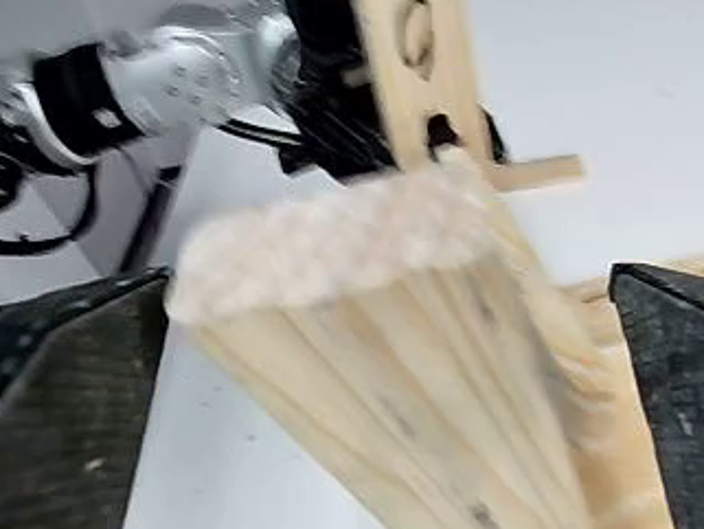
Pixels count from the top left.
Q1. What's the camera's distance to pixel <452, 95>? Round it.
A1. About 25 centimetres.

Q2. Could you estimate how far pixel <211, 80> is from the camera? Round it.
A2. About 37 centimetres.

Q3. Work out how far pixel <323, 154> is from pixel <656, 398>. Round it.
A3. About 24 centimetres.

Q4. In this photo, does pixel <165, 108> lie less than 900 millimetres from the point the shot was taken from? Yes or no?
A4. Yes.

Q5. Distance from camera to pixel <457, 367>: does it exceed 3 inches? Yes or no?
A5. Yes.

